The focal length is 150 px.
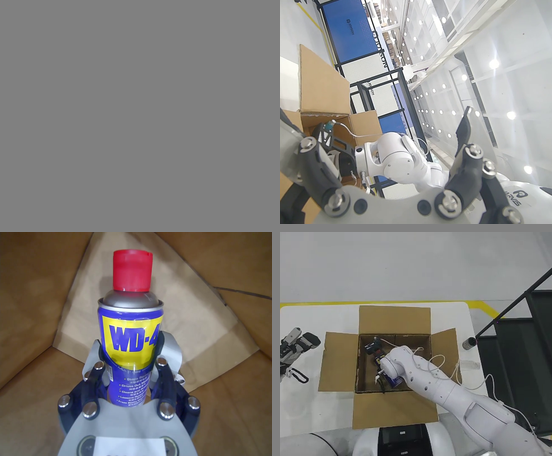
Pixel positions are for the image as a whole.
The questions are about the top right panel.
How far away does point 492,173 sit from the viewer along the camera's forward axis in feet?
0.28

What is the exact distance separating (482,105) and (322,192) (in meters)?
6.13

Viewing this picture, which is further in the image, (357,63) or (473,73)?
(473,73)

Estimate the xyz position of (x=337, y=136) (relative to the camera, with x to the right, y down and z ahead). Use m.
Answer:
(-0.272, 0.087, 0.495)

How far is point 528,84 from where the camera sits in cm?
429.0

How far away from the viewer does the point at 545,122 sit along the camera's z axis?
4.32 meters

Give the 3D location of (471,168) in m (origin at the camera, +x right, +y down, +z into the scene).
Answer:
(0.028, 0.028, 0.081)

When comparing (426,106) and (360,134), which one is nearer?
(360,134)

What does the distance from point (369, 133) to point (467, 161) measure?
0.52 metres

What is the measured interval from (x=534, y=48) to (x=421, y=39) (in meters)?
3.74

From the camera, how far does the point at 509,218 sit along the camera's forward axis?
0.236 feet

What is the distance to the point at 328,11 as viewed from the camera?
3139 mm

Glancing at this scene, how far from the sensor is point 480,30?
4.72m

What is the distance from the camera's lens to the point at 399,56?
5.85 meters

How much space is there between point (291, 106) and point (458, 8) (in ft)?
18.29

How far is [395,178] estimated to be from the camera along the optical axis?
1.156ft

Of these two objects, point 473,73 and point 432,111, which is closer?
point 473,73
